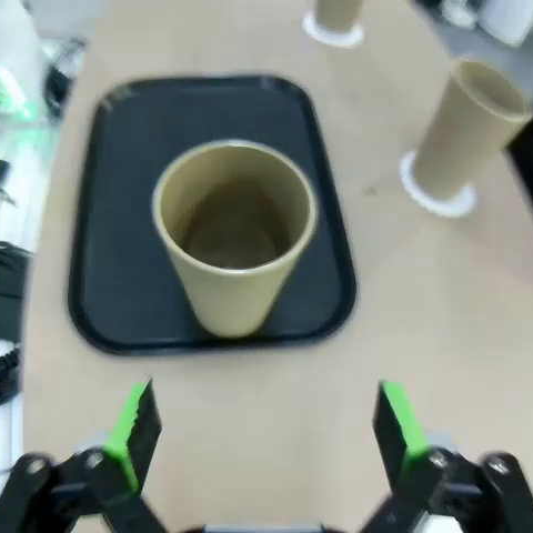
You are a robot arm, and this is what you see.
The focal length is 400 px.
Quick one: is the tray at x=128, y=305 farther from the lens than the white coaster at x=350, y=39, or closer? Answer: closer
Tell me if the tray at x=128, y=305 is up or down from the white coaster at x=350, y=39 in this photo. Answer: down
Horizontally, relative to the white coaster at x=350, y=39, is the tray at x=128, y=305 left or right in the picture? Answer: left
